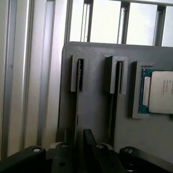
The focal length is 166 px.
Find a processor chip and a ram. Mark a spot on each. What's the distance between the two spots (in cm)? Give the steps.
Processor chip: pixel (166, 92), depth ≈ 16.3 cm
Ram: pixel (76, 110), depth ≈ 15.8 cm
Offset in the image plane ≈ 9.1 cm
Depth offset = 16.3 - 15.8 = 0.5 cm
Total distance = √(offset in the image plane² + depth offset²) = √(9.1² + 0.5²) = 9.1 cm
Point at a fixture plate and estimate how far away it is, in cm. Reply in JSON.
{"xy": [149, 143], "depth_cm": 18.1}
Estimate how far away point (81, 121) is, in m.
0.178
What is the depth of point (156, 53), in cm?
17.4
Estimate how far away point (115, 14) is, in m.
0.178
